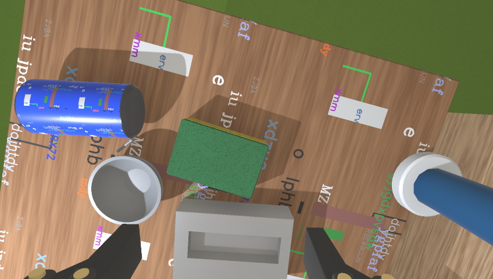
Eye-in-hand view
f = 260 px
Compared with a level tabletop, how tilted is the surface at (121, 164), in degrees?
Approximately 50 deg
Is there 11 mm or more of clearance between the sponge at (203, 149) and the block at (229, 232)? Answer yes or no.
Yes
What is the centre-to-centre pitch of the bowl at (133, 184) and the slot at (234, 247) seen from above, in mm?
Approximately 157 mm
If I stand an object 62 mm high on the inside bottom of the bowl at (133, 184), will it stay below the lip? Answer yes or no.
No
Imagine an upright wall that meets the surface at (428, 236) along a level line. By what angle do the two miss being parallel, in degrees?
Approximately 0 deg
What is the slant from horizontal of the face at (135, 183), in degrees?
Approximately 0 deg
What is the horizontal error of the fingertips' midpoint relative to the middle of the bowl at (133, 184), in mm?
Approximately 143 mm
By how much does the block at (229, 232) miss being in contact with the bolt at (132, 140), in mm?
Approximately 104 mm
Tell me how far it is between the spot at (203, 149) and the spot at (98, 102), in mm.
Approximately 126 mm
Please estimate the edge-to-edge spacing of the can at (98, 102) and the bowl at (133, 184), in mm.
Approximately 21 mm
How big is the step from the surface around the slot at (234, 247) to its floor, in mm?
Approximately 19 mm
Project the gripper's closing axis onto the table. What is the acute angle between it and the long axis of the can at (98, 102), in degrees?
Approximately 2 deg
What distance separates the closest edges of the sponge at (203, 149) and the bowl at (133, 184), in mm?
Approximately 12 mm
